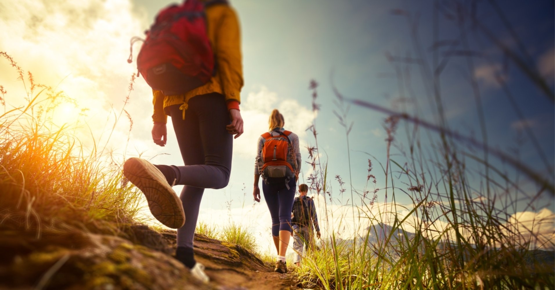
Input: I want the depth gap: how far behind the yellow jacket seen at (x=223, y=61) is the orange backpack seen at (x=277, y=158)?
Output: Roughly 4.4 ft
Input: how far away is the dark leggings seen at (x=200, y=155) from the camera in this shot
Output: Roughly 5.3 ft
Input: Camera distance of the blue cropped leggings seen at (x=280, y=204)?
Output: Roughly 8.9 ft
